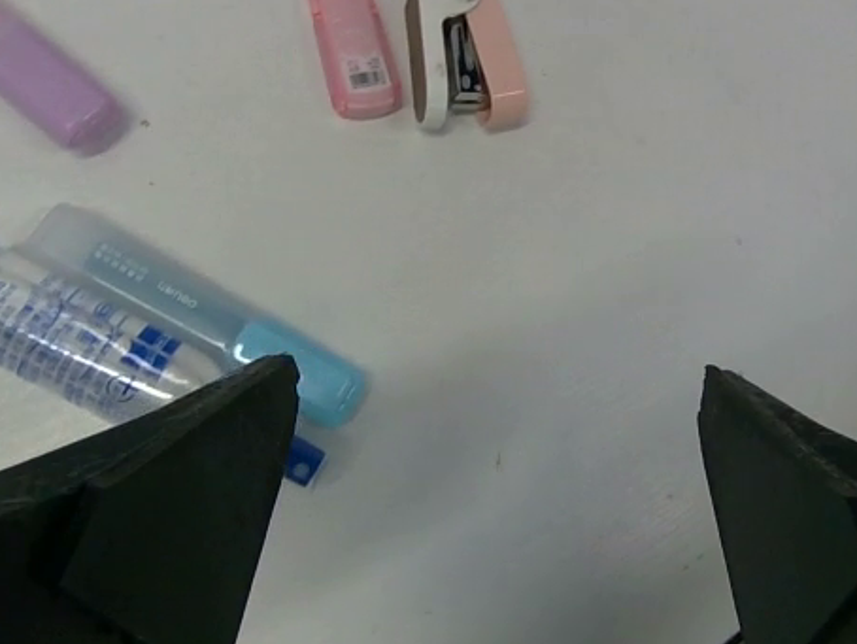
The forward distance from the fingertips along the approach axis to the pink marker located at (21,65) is 0.13 m.
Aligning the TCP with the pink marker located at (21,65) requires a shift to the left.
